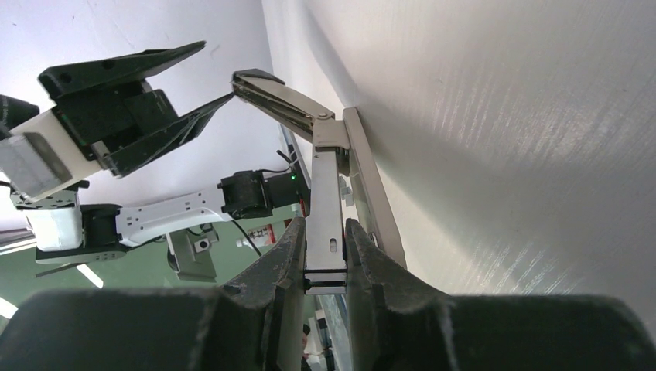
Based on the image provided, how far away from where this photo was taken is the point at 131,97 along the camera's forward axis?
0.31m

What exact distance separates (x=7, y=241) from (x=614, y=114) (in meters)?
1.17

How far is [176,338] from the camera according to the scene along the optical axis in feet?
0.10

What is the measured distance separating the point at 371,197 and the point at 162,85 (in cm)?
74.9

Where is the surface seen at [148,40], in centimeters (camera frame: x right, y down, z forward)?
(-37.6, -29.9, 67.8)

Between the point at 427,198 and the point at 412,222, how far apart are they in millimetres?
27

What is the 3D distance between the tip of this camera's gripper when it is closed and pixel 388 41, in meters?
0.09

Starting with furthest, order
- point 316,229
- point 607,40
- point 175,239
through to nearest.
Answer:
point 175,239, point 316,229, point 607,40

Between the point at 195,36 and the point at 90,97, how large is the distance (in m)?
0.49

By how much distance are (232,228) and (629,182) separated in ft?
3.84

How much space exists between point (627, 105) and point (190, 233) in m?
1.18

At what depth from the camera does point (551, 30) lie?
0.07 metres

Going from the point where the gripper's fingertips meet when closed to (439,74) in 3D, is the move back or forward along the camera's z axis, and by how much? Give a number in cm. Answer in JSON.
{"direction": "back", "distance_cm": 2.7}

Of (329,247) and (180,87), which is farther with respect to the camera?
(180,87)

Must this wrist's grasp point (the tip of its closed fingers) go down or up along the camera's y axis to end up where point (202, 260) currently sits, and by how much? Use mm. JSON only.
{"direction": "down", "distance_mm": 244}

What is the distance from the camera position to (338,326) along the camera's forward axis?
64.4cm

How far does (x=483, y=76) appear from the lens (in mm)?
101

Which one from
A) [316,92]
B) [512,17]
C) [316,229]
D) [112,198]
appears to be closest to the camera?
[512,17]

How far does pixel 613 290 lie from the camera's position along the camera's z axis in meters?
0.07

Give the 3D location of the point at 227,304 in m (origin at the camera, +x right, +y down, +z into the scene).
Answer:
(-0.011, 0.012, 0.034)

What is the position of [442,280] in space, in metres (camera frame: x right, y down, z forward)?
(0.054, 0.047, 0.162)

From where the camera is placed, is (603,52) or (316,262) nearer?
(603,52)

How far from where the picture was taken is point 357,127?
0.21 meters

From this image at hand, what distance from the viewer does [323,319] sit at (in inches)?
37.29

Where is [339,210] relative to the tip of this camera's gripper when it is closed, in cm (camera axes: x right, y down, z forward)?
(0.6, -0.6, 0.0)

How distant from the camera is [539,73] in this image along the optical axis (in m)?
0.08

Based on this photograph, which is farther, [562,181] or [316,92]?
[316,92]
